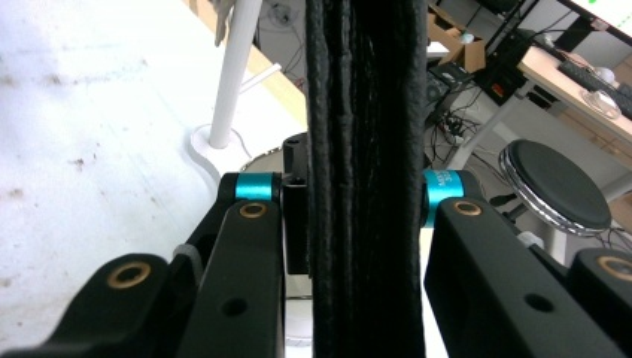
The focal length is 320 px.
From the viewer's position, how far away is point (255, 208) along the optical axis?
0.082 metres

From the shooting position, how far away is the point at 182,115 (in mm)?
375

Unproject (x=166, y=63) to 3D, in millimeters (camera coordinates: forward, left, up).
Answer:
(422, 195, 153)

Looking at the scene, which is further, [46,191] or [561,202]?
[561,202]

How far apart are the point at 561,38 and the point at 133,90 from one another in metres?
1.581

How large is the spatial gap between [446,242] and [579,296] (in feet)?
0.083

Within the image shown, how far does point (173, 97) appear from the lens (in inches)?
15.29

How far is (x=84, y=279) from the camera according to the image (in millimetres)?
238

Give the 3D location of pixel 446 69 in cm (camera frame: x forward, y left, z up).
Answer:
(158.2, -64.6, 54.2)

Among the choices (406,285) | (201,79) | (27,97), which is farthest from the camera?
(201,79)

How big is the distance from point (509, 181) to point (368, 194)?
36.21 inches

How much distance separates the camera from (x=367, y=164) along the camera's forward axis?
2.78 inches

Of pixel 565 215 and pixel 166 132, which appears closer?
pixel 166 132

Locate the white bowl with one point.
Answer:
[279,158]

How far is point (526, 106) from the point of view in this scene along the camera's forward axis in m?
1.439

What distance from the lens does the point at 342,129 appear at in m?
0.067

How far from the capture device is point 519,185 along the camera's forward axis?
2.681ft

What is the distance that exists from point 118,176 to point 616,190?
174.6cm
